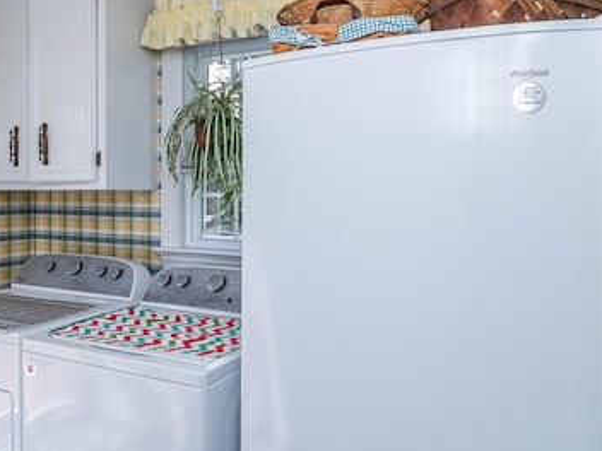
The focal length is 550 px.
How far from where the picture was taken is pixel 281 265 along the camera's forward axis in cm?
123

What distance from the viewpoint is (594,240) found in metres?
0.96

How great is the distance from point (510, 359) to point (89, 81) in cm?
189

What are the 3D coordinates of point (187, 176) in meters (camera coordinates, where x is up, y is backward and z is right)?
(0.22, -2.45, -0.51)

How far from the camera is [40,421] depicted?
169 cm

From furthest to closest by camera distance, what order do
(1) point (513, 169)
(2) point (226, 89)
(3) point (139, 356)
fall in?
(2) point (226, 89) > (3) point (139, 356) > (1) point (513, 169)

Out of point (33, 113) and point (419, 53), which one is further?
point (33, 113)

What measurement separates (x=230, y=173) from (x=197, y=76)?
654 millimetres

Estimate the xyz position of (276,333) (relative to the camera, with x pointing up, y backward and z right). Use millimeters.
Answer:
(-243, -1234, -57)

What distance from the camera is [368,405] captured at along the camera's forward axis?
3.69 feet

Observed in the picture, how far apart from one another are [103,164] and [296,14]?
3.72ft

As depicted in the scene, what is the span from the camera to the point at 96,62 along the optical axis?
2.18m

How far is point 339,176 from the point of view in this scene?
115 centimetres

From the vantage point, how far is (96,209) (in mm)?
2603

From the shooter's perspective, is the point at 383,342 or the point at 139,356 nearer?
the point at 383,342

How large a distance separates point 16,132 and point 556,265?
226cm

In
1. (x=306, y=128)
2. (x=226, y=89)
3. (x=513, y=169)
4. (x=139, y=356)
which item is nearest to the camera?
(x=513, y=169)

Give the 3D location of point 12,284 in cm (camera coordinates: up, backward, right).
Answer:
(-28, -257, -137)

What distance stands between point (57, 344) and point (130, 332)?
0.23 metres

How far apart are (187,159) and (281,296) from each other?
126 cm

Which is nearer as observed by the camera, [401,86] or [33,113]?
[401,86]

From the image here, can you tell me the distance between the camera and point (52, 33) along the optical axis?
2.25 m

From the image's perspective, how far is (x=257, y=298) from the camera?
126cm
